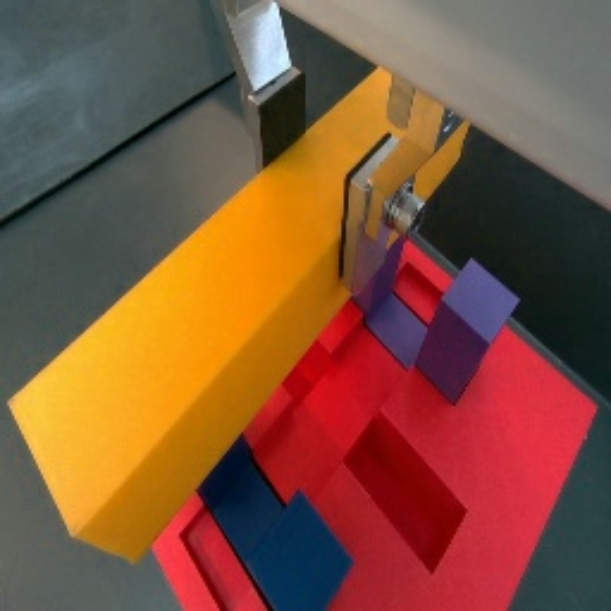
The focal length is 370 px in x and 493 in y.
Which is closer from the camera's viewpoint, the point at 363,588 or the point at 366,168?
the point at 366,168

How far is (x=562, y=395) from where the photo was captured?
9.04 inches

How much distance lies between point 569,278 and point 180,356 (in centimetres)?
29.2

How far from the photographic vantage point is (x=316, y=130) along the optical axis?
14.7 cm

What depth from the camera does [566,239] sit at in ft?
0.873

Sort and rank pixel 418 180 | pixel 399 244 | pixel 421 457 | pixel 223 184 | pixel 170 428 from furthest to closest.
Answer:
pixel 223 184 → pixel 399 244 → pixel 421 457 → pixel 418 180 → pixel 170 428

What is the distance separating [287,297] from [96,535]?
6.7 centimetres

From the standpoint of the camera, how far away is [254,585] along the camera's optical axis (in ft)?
0.640

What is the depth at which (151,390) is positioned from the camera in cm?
9.5

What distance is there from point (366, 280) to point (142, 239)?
288mm

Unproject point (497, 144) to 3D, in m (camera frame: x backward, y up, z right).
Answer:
(-0.279, 0.091, 0.150)

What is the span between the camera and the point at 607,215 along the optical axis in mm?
243

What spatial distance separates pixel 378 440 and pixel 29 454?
24.9 cm

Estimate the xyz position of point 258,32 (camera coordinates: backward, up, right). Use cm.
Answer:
(-11.8, 6.5, -1.3)

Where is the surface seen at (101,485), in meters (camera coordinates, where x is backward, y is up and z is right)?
(-0.085, -0.031, -0.045)

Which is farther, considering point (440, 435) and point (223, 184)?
point (223, 184)

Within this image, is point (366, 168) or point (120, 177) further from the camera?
point (120, 177)

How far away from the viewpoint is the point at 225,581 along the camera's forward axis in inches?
7.70

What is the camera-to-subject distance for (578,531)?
9.72 inches

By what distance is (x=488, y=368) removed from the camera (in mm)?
238

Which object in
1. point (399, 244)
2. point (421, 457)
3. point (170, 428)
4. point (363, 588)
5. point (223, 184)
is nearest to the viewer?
point (170, 428)
